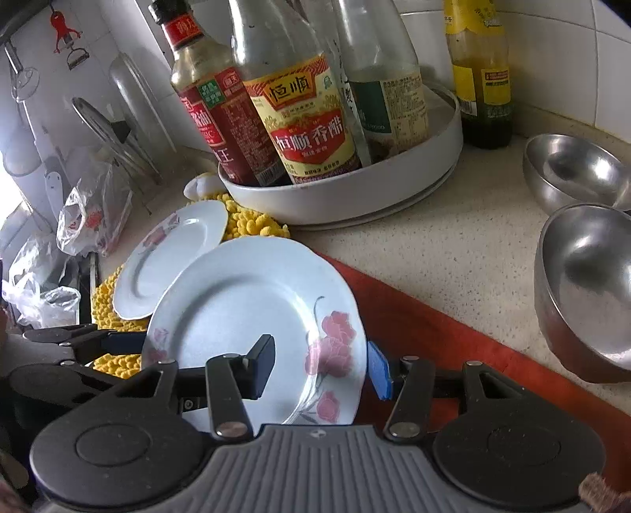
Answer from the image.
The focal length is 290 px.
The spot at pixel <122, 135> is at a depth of 42 centimeters.
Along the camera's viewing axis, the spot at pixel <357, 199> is 23 centimeters out.
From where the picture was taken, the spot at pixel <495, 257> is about 20 centimeters away.
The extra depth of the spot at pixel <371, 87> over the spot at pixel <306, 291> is 3 centimeters.
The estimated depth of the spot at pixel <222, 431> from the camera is 5 centimeters.
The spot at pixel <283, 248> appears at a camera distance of 16 centimeters.
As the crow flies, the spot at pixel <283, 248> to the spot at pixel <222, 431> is 12 centimeters.
